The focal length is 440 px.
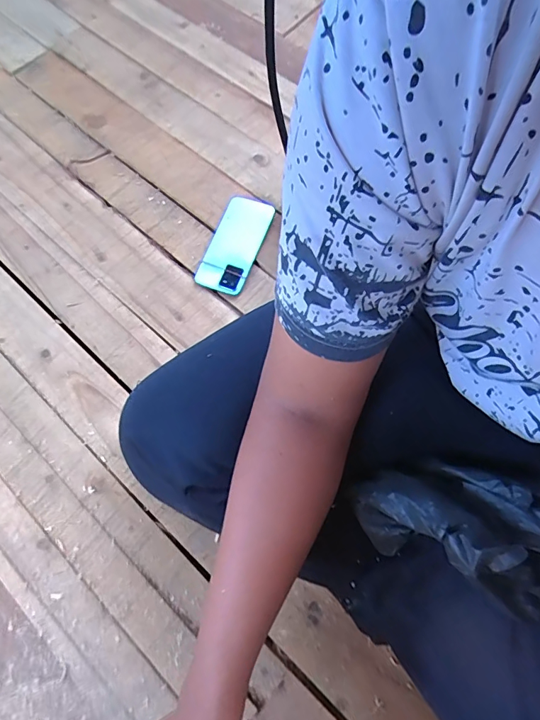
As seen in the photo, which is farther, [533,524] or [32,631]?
[32,631]

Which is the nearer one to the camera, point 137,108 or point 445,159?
point 445,159

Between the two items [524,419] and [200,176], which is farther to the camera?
[200,176]

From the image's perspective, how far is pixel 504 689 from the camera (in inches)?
13.56

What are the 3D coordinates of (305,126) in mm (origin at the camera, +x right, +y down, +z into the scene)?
(18, -121, 227)

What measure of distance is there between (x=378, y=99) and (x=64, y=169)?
77.5 cm

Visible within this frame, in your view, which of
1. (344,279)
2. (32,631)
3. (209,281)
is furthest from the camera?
(209,281)

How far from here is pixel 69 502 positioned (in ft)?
1.877

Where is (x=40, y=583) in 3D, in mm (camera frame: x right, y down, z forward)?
(-281, 274, 537)

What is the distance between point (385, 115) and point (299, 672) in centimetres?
55.2

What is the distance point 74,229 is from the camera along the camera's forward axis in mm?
747

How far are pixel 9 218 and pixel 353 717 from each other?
2.910ft

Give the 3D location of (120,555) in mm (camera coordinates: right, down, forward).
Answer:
(-186, 244, 548)

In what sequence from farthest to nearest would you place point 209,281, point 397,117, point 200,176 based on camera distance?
point 200,176 → point 209,281 → point 397,117

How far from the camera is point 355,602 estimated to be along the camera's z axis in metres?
0.504

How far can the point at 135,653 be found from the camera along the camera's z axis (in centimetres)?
50.6

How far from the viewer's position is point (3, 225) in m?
0.763

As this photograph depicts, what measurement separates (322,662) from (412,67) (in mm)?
557

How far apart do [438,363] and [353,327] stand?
0.195 meters

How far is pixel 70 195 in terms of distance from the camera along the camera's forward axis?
2.567 ft

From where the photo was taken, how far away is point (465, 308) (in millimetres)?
295

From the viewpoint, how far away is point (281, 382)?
365mm

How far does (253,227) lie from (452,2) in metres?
0.533
